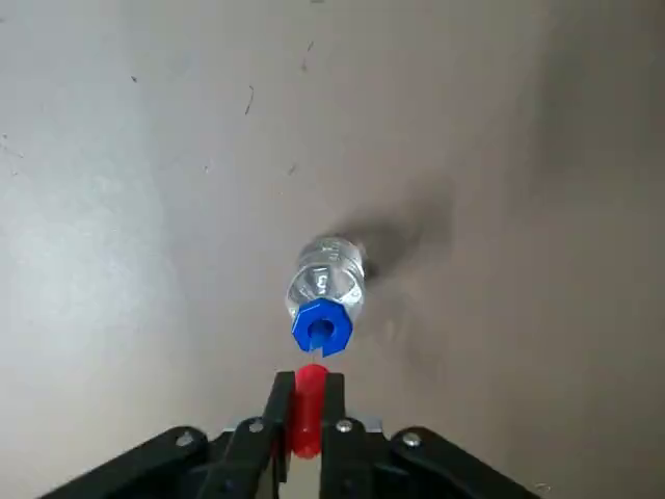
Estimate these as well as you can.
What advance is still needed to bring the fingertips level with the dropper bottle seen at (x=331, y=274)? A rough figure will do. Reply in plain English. 122 mm or so.
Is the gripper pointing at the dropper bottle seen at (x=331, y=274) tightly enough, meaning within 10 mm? no
